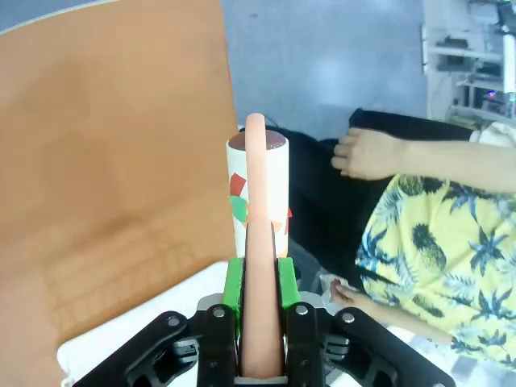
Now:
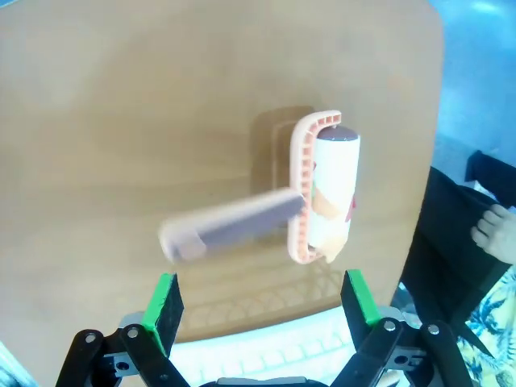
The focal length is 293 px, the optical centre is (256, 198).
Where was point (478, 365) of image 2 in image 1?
[392, 296]
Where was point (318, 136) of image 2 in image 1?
moved
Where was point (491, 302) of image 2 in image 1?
[373, 237]
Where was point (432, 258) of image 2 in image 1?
[312, 215]
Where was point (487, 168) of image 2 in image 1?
[368, 120]
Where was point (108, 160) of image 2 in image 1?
out of view
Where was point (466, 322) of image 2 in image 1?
[356, 263]
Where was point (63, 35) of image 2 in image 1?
out of view
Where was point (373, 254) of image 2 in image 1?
[211, 220]
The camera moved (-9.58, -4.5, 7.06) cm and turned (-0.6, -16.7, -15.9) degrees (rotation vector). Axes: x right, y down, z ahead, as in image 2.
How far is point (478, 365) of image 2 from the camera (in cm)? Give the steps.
Same point in image 1: (392, 296)
Lens distortion: too large to triangulate
Estimated depth ~ 44.7 cm
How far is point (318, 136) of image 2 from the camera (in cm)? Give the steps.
Same point in image 1: it moved, so can't triangulate
Estimated depth ~ 20.9 cm
